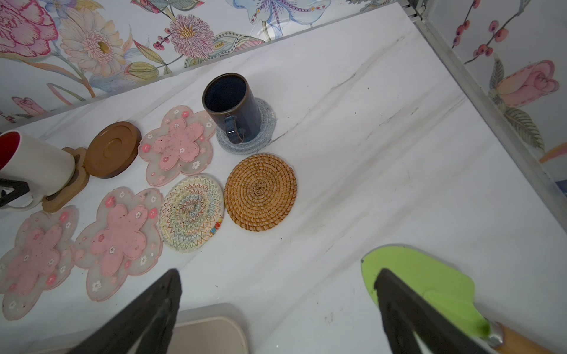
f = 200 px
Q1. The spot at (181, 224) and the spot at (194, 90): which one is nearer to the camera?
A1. spot at (181, 224)

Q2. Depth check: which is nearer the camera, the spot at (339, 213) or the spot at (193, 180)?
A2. spot at (339, 213)

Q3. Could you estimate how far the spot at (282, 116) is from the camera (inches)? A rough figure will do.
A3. 13

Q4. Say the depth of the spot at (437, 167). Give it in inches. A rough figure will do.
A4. 10

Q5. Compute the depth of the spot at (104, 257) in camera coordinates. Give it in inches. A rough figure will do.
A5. 12

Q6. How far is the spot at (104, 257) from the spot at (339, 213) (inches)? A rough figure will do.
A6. 14

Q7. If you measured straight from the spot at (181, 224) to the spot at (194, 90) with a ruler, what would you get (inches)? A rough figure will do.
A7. 10

